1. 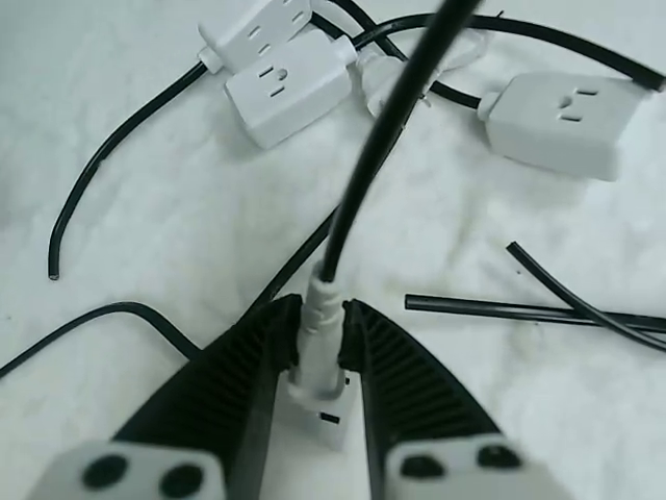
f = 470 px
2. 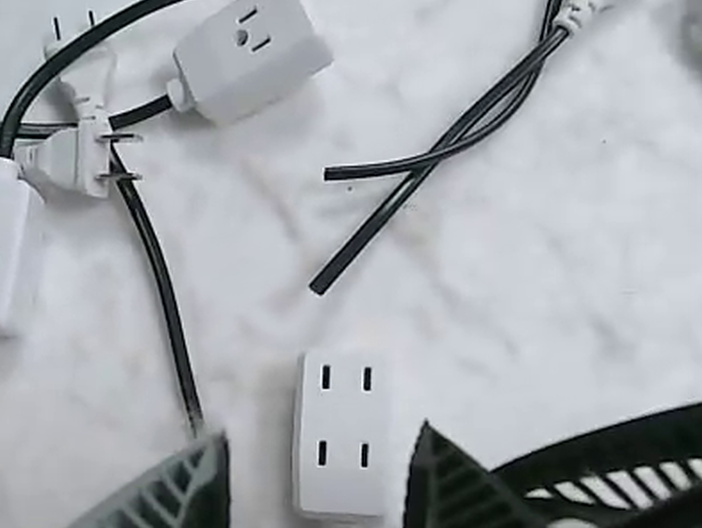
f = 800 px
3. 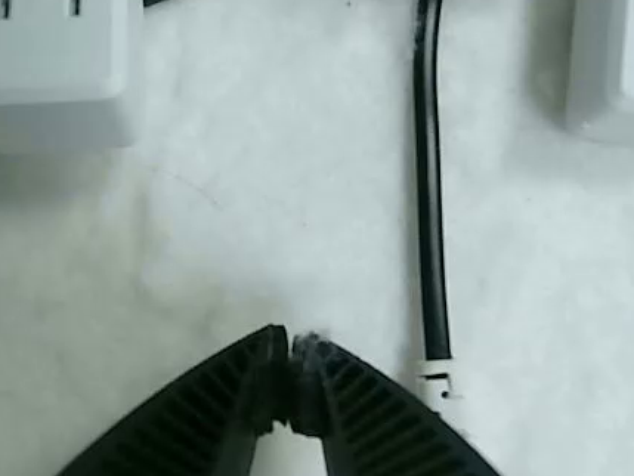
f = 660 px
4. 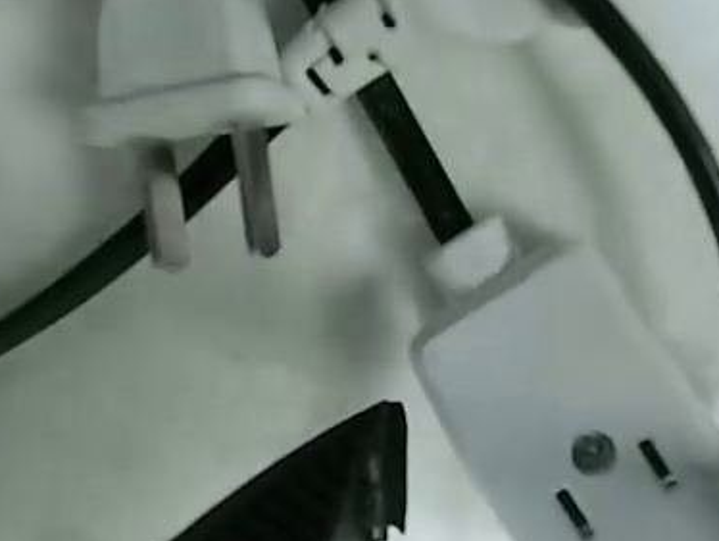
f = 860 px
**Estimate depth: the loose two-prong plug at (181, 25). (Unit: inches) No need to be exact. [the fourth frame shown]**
4 inches

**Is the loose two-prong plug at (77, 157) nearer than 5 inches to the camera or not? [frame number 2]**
no

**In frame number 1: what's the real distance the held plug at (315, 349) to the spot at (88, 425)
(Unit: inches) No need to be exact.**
4 inches

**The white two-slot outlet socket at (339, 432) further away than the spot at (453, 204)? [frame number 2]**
no

